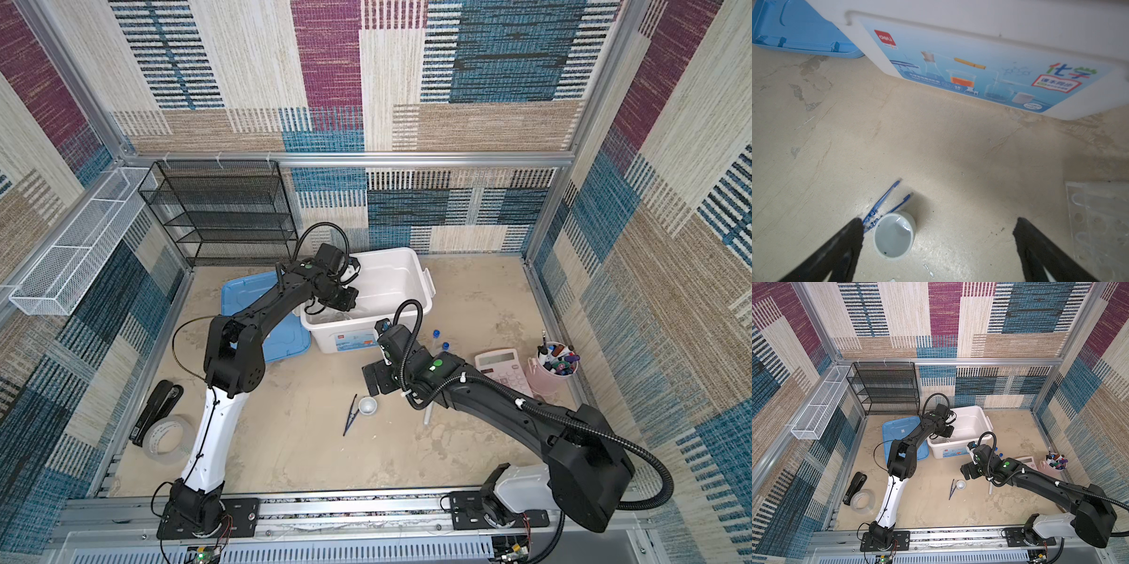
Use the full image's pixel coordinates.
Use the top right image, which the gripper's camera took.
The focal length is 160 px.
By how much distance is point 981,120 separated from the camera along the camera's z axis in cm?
21.5

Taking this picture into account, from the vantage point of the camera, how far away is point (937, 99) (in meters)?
0.227

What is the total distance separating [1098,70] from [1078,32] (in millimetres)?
39

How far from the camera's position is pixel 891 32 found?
0.126m

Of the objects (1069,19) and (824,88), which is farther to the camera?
(824,88)

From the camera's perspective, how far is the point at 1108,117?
19.5cm

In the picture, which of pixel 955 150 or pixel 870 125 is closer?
pixel 955 150

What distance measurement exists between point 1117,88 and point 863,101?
0.904 feet

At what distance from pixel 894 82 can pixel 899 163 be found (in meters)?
0.115

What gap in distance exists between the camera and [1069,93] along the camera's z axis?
13.3cm

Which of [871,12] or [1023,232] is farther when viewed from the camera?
[871,12]

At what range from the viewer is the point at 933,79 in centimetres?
19.1

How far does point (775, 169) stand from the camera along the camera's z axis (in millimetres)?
245

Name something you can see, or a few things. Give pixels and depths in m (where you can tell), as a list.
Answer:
- tweezers (879, 204): 0.210 m
- mortar (894, 236): 0.194 m
- rack (1117, 232)

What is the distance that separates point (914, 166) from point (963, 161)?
6.7 cm

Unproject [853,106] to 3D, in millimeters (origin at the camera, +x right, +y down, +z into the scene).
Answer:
(-134, -50, 243)

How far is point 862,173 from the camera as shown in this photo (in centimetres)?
22.5

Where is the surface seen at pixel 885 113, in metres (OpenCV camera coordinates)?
(-0.082, -0.037, 0.234)
